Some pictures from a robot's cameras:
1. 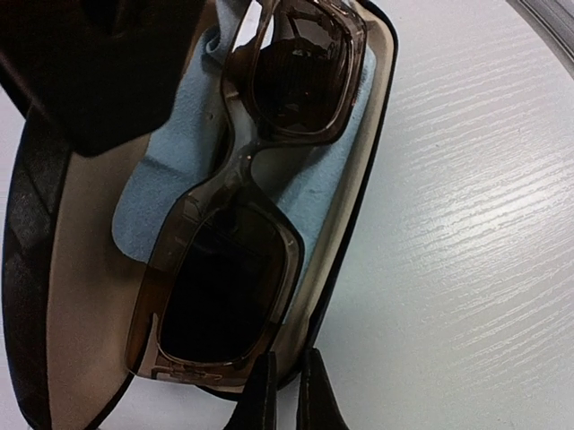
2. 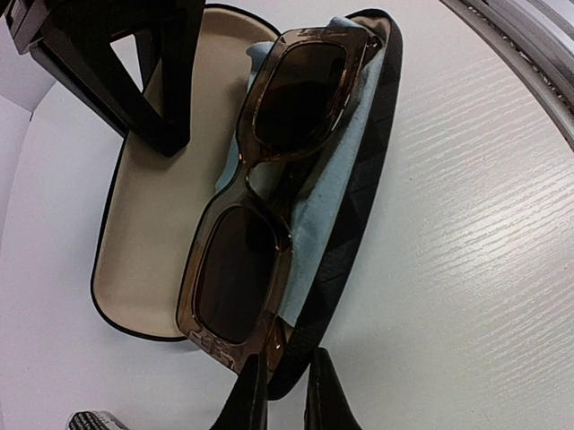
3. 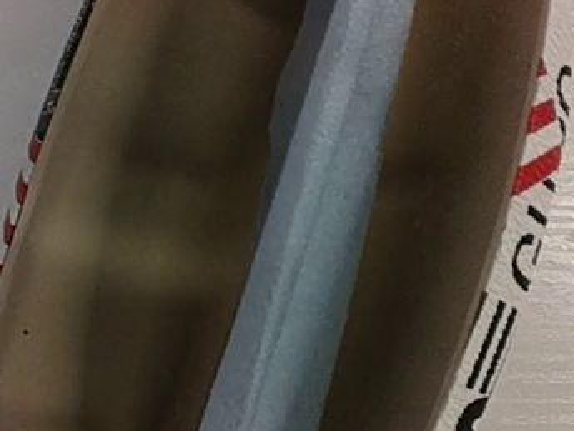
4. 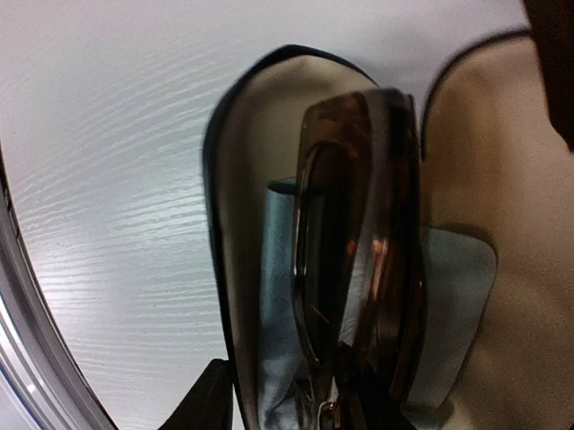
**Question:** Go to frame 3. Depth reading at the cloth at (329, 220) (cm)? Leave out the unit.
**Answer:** 9.7

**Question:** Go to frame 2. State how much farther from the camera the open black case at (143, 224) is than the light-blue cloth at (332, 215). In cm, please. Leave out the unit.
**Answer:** 3.5

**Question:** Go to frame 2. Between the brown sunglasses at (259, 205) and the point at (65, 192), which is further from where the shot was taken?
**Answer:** point at (65, 192)

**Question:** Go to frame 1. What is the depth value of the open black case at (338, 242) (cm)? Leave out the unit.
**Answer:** 10.5

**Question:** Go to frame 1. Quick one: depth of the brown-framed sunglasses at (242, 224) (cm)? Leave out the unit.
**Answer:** 10.0

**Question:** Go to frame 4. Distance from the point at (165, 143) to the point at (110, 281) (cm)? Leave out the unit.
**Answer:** 6.9

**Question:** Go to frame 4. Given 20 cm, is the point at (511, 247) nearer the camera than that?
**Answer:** Yes

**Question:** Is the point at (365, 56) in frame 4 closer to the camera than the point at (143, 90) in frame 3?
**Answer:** Yes

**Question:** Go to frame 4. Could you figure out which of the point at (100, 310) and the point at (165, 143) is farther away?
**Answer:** point at (100, 310)

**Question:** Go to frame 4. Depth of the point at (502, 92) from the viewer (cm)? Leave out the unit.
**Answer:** 8.5

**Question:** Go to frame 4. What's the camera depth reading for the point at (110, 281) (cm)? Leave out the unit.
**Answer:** 12.4

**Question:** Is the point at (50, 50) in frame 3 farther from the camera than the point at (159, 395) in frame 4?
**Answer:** Yes

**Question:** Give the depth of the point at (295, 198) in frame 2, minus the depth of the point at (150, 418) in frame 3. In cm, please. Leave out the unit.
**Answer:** -2.5

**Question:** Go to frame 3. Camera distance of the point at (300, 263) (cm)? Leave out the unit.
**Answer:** 9.4

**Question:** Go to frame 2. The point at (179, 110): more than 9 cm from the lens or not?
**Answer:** Yes

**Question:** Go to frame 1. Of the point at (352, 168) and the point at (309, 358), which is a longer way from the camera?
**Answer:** point at (352, 168)

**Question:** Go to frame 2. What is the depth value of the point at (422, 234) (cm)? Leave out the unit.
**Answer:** 11.8

